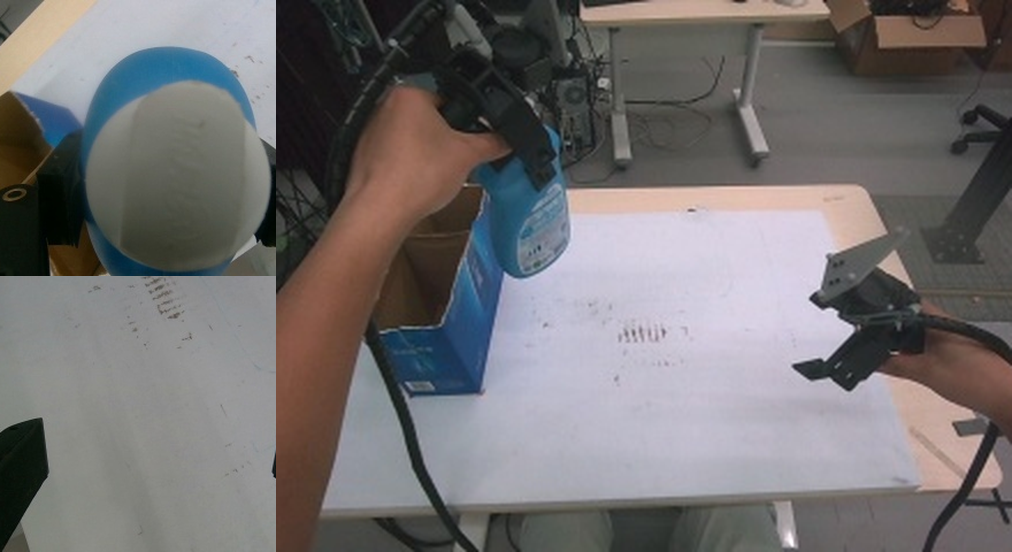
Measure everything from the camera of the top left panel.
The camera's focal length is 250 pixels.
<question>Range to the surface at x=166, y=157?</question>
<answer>About 63 millimeters.</answer>
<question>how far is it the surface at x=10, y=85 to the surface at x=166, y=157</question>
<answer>About 530 millimeters.</answer>
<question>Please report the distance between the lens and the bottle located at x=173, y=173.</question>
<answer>About 63 millimeters.</answer>
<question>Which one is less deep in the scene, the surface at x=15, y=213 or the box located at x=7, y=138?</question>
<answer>The surface at x=15, y=213.</answer>
